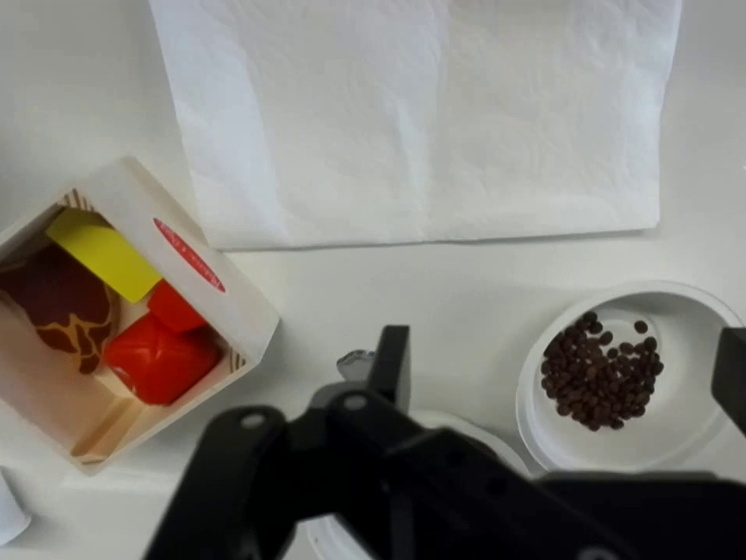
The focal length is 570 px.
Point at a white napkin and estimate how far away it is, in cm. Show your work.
Pixel: (399, 121)
Edge pixels: (179, 124), (658, 124)
Size in pixels = 658 − 179 = 479 px
Physical size ≈ 28.0 cm
Depth = focal length × physical size / size in pixels = 570 × 28.0 / 479 = 33.3 cm
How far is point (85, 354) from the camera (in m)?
0.366
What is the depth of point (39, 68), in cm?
30.9
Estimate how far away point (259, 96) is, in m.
0.322
